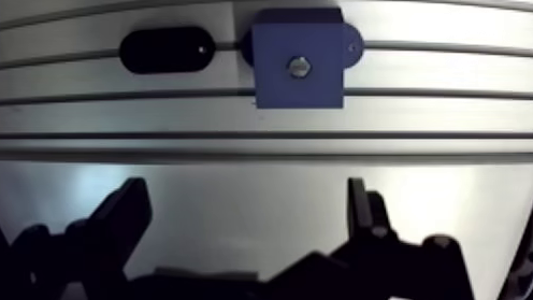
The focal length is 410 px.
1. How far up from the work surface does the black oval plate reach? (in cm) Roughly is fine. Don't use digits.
two centimetres
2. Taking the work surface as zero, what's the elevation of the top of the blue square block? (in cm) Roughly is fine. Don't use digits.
seven centimetres
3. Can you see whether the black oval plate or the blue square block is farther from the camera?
the black oval plate
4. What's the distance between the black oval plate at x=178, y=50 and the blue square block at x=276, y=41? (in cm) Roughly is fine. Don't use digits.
twelve centimetres
